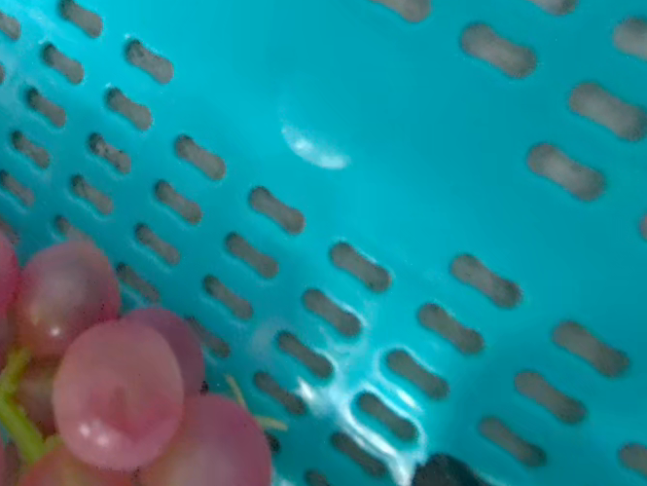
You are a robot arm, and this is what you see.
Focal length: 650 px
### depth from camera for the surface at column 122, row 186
12.1 cm

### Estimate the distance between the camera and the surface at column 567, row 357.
11.4 cm

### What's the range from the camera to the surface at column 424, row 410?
12.2 cm

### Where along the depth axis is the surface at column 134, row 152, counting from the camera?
11.8 cm

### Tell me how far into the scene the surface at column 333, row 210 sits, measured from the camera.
11.4 cm

